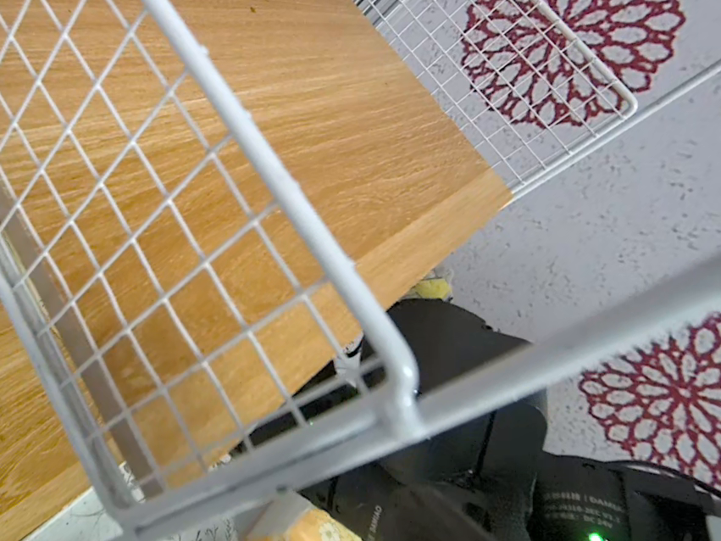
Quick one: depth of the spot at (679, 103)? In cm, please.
Roughly 73.5 cm.
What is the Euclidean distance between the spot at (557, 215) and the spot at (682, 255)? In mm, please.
I get 118 mm.
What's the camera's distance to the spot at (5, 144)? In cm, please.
Somewhere near 12.4 cm.
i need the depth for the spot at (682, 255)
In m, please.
The depth is 0.758 m.
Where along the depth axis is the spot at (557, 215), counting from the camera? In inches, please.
Estimated at 32.0 in.
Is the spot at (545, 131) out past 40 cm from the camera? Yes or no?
yes
